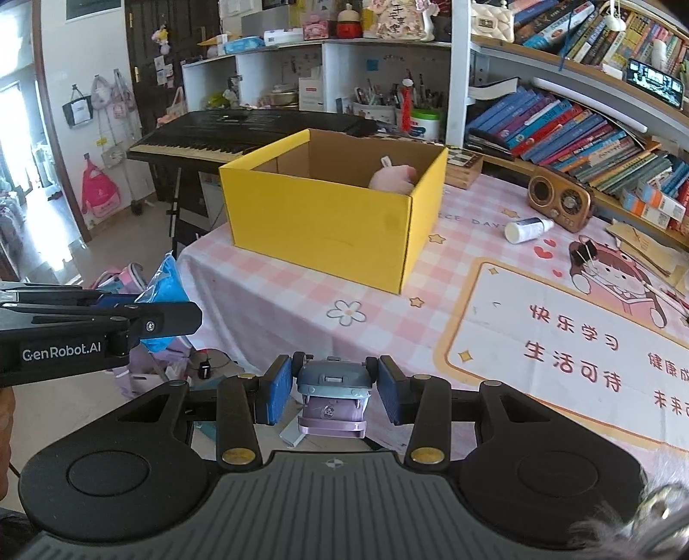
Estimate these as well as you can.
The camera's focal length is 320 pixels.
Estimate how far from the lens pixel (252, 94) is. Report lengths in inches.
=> Pixel (252, 94) sits about 41.3 in away.
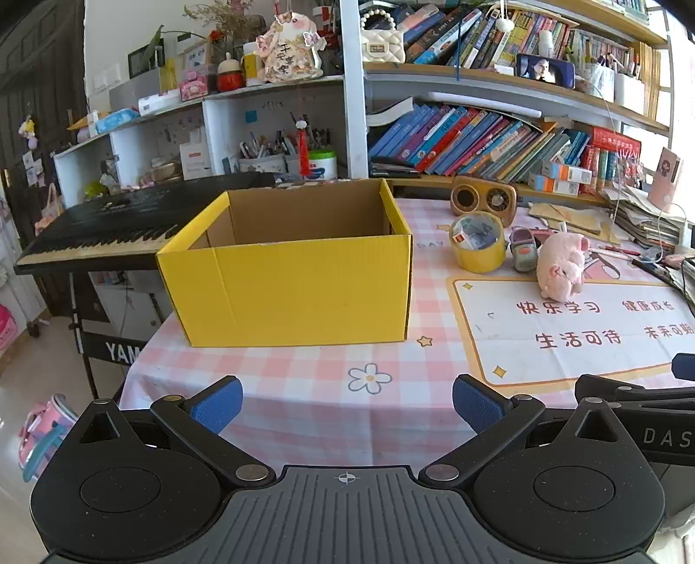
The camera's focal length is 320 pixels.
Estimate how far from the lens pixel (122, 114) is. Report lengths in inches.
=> Pixel (122, 114) sits about 29.2 in away.
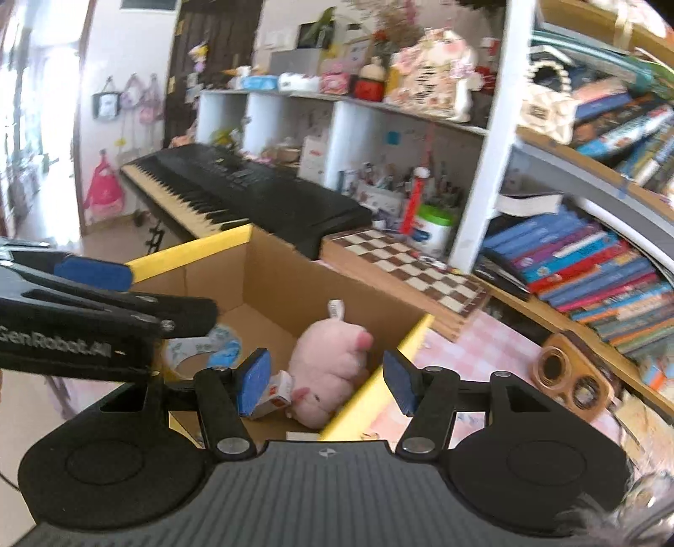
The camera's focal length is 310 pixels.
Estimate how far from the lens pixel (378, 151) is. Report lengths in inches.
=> Pixel (378, 151) sits about 34.4 in away.
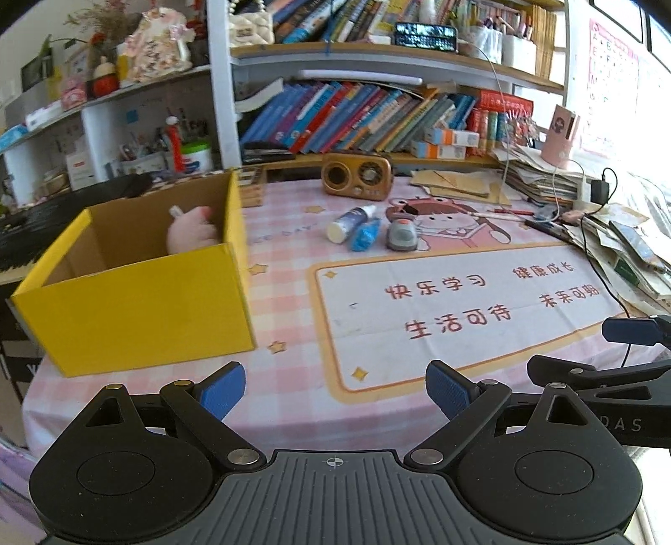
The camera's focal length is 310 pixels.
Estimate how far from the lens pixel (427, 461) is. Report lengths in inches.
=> Pixel (427, 461) sits about 2.3 in away.
